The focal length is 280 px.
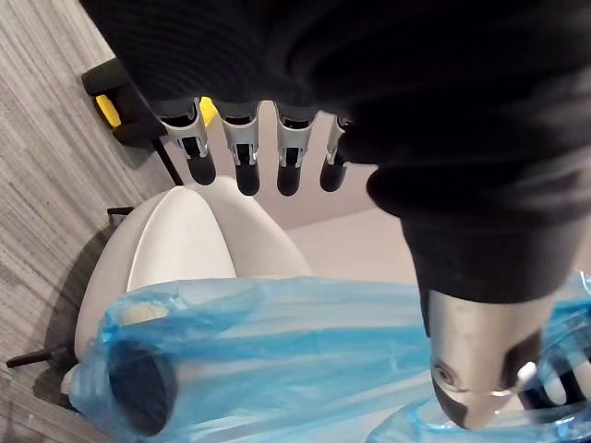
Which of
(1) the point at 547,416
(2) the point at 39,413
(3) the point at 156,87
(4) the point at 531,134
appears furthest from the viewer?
(2) the point at 39,413

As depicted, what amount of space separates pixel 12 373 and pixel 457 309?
93.1cm

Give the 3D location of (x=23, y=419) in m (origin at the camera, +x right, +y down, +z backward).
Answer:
(-0.629, 0.429, -0.615)

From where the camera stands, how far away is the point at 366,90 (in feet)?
0.18

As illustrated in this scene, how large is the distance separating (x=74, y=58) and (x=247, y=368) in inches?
52.29

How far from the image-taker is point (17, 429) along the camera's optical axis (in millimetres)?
599

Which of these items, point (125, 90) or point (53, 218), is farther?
point (125, 90)

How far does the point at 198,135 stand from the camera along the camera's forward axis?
5.37 inches

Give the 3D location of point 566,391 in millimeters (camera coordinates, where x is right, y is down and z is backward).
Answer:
(143, 88, -149)

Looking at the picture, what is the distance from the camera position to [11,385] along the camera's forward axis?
2.002 feet

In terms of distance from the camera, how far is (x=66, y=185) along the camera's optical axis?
863 millimetres

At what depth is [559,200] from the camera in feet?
0.17

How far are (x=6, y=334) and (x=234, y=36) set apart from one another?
2.992 ft

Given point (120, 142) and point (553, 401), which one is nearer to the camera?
point (553, 401)

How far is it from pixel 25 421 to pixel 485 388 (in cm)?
94.8

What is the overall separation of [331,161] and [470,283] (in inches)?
5.03

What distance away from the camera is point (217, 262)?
909mm

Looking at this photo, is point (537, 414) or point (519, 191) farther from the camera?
point (537, 414)

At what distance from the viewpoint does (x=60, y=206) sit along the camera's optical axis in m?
0.83

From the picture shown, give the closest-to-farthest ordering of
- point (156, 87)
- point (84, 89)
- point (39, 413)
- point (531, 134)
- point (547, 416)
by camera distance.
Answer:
1. point (531, 134)
2. point (156, 87)
3. point (547, 416)
4. point (39, 413)
5. point (84, 89)

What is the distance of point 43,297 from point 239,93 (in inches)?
37.30

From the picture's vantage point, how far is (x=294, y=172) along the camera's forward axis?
17.8 cm

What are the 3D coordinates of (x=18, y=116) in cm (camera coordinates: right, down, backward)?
(-77.2, -30.6, -75.2)
